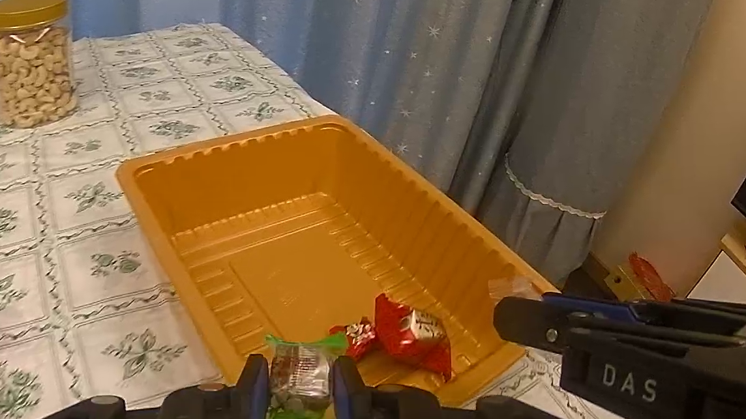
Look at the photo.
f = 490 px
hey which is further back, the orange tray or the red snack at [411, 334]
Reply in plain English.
When the orange tray and the red snack at [411, 334] are compared by camera distance, the farther is the orange tray.

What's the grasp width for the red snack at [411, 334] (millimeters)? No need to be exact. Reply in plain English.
A gripper closing on the red snack at [411, 334] needs an opening of about 34 mm.

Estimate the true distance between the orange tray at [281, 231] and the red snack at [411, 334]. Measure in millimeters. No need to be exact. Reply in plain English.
The actual distance between the orange tray at [281, 231] and the red snack at [411, 334] is close to 156 mm.

